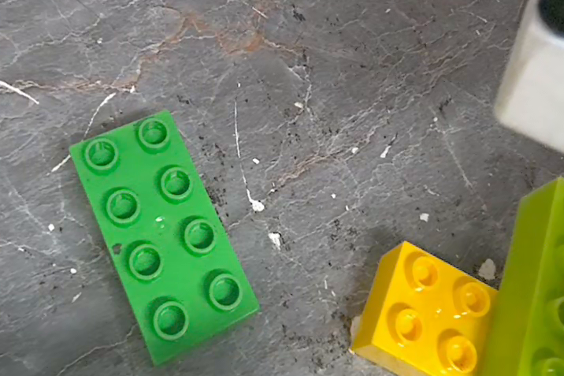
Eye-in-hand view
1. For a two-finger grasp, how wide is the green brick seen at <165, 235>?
32 mm.
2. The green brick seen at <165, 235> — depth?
150 mm.
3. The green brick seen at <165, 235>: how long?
63 mm.
